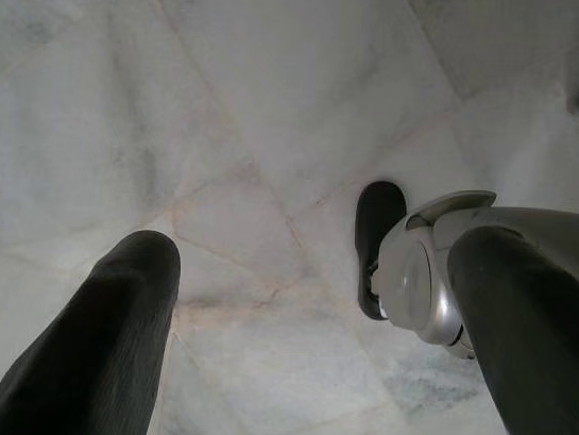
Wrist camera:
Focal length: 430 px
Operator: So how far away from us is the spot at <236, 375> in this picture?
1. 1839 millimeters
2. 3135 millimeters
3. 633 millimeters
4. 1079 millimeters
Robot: 3
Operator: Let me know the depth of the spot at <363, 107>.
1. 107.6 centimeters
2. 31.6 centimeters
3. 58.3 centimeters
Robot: 3
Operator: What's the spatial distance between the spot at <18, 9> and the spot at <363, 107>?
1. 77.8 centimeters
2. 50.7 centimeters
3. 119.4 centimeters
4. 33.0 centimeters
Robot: 2
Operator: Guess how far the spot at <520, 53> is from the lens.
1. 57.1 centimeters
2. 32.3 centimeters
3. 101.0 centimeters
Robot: 1
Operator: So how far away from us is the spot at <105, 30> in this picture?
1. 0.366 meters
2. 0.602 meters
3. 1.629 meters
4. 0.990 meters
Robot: 2
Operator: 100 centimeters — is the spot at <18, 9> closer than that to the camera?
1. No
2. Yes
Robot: 2
